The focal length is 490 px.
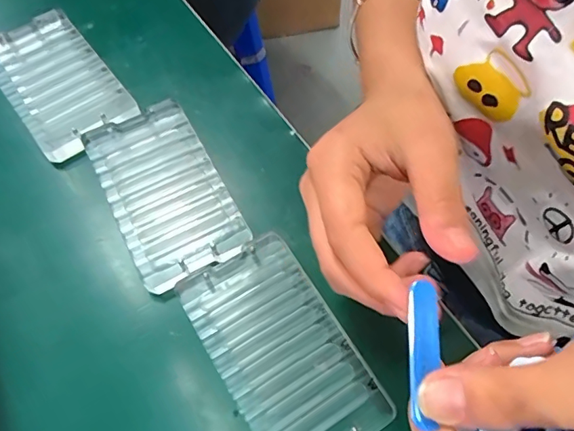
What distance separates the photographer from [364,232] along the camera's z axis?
18.7 centimetres

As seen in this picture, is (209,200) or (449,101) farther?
(209,200)

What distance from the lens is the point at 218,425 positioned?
253 millimetres

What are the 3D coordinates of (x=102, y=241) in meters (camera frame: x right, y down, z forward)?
(-0.112, 0.016, 0.300)

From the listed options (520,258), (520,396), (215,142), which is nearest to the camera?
(520,396)

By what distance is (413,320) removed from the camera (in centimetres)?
16.9

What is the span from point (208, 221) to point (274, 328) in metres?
0.077

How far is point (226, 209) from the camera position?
0.984ft

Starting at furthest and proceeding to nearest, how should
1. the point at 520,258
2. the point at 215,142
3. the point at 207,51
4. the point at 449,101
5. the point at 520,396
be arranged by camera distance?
1. the point at 207,51
2. the point at 215,142
3. the point at 520,258
4. the point at 449,101
5. the point at 520,396

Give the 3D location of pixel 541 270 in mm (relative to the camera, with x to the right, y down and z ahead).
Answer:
(129, 28, 240)

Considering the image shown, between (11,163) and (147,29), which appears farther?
(147,29)

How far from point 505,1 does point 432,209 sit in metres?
0.091

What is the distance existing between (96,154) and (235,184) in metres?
0.096

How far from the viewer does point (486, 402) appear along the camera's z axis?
142 millimetres

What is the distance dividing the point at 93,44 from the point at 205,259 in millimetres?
200

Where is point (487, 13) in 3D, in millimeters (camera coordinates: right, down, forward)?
(85, -85, 199)

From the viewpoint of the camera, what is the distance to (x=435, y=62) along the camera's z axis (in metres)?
0.233

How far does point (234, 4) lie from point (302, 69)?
0.724 m

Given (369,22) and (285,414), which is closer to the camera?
(285,414)

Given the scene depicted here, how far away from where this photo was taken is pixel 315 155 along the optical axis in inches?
8.19

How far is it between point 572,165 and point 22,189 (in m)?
0.322

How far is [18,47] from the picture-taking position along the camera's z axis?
1.192ft

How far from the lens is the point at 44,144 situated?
32.4cm
